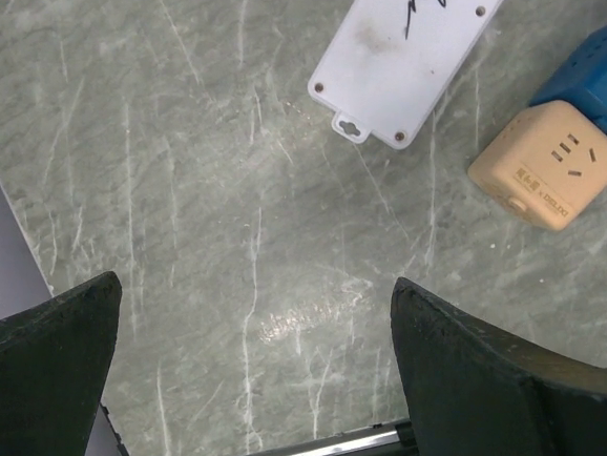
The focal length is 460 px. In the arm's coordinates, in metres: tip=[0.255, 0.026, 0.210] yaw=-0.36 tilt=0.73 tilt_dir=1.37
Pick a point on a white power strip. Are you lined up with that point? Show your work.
White power strip: at (418, 17)
Where the gripper would land if lowered straight down: (305, 211)
Gap right in the image ≈ 0.071 m
Gap up in the image ≈ 0.126 m
Image right, in the arm's axes = (cos(yaw), sin(yaw)) = (cos(-0.36), sin(-0.36)) = (0.936, -0.352)
Image up, in the arm's axes = (-sin(yaw), cos(yaw)) = (0.352, 0.936)
Move = gap right × image right + gap up × image up = 0.071 × (0.936, -0.352) + 0.126 × (0.352, 0.936) = (0.111, 0.093) m
Target = tip + move = (0.255, 0.026) + (0.111, 0.093) = (0.366, 0.119) m
Length of the move = √(0.111² + 0.093²) = 0.145 m
Lined up (within 0.02 m)? 0.145 ≥ 0.02, so no
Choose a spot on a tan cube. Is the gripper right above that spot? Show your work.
Tan cube: at (551, 160)
Where the gripper would land if lowered straight down: (305, 211)
Gap right in the image ≈ 0.146 m
Gap up in the image ≈ 0.040 m
Image right, in the arm's axes = (cos(yaw), sin(yaw)) = (cos(-0.36), sin(-0.36)) = (0.936, -0.352)
Image up, in the arm's axes = (-sin(yaw), cos(yaw)) = (0.352, 0.936)
Move = gap right × image right + gap up × image up = 0.146 × (0.936, -0.352) + 0.040 × (0.352, 0.936) = (0.151, -0.014) m
Target = tip + move = (0.255, 0.026) + (0.151, -0.014) = (0.406, 0.012) m
Length of the move = √(0.151² + (-0.014)²) = 0.152 m
Lined up (within 0.02 m)? 0.152 ≥ 0.02, so no
